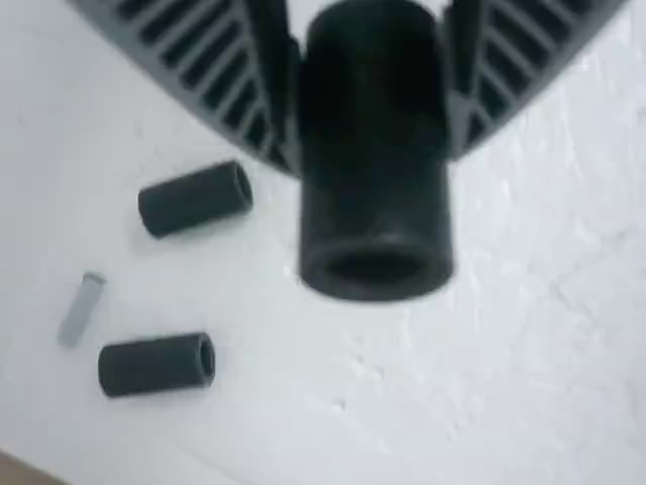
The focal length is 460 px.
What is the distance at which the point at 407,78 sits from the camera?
0.371ft

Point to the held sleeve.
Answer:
(375, 212)

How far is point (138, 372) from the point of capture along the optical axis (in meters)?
0.284

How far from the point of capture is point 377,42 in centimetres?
11.5

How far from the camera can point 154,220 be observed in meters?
0.284

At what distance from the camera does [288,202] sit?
1.002ft

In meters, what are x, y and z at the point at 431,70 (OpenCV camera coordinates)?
(0.029, -0.042, 0.116)

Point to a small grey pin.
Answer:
(82, 308)

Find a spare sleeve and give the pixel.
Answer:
[194,198]

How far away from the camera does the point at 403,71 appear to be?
4.46 inches

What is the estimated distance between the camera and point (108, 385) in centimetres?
28.6

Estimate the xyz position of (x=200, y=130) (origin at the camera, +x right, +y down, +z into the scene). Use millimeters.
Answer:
(-79, -71, 311)

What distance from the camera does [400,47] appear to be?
11.5 centimetres
